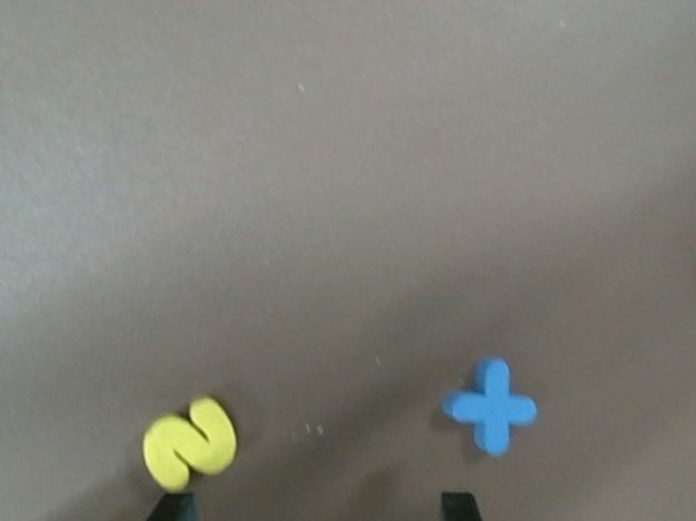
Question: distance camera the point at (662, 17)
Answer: 26.1 cm

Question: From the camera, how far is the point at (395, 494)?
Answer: 21.9 cm

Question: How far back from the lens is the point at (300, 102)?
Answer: 21.6 cm

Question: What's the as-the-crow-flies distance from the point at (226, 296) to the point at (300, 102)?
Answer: 6.3 cm

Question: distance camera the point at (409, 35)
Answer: 22.8 cm

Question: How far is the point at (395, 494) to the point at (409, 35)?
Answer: 14.7 cm

